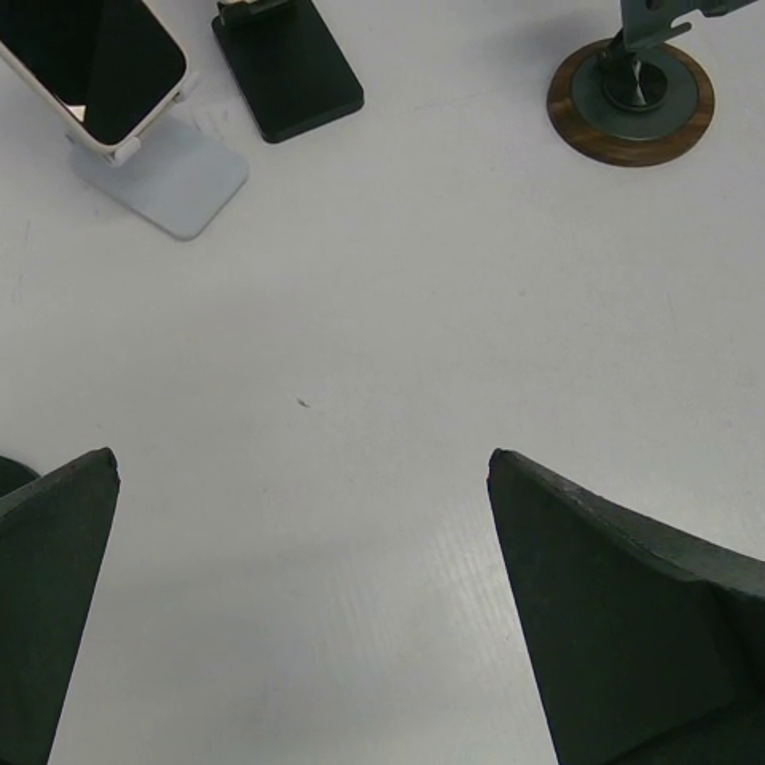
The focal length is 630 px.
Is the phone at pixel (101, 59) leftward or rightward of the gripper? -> Left
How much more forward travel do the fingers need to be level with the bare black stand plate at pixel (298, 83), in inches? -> 12.8 in
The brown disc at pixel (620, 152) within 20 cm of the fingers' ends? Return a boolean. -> False
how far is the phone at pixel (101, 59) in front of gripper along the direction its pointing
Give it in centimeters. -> 24.6 cm
